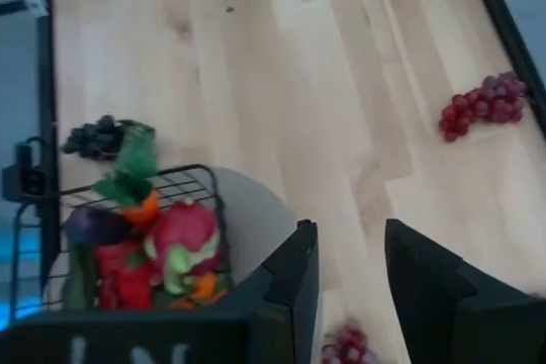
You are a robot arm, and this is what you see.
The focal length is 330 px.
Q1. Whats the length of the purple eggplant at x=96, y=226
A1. 3 inches.

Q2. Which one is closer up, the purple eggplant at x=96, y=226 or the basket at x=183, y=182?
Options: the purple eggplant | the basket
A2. the purple eggplant

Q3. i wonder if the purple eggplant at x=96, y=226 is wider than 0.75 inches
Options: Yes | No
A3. Yes

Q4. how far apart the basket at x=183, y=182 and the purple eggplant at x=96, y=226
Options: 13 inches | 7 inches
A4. 7 inches

